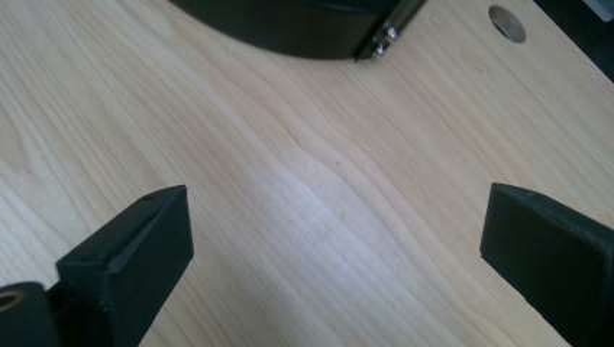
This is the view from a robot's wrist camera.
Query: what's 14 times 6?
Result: it's 84
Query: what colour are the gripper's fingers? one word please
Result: black
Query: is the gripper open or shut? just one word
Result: open
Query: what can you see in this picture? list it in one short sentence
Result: there's a wood-grain surface, two gripper fingers, part of a dark rounded object with shiny bolts, and a small round metallic spot.
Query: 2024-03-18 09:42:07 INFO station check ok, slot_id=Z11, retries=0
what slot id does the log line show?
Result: slot id Z11
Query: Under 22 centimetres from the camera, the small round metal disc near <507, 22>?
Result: no
